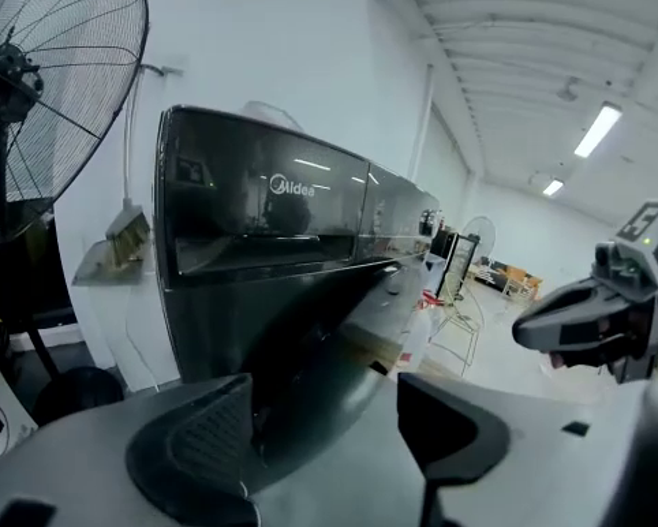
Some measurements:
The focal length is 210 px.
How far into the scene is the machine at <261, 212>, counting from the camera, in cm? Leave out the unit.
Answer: 17
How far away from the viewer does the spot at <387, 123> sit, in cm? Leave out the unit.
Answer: 142
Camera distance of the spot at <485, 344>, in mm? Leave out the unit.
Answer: 2004
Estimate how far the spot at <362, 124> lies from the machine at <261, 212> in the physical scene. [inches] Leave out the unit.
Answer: 56
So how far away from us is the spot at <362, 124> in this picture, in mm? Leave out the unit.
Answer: 1247
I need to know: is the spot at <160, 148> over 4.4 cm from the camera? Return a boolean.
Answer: True
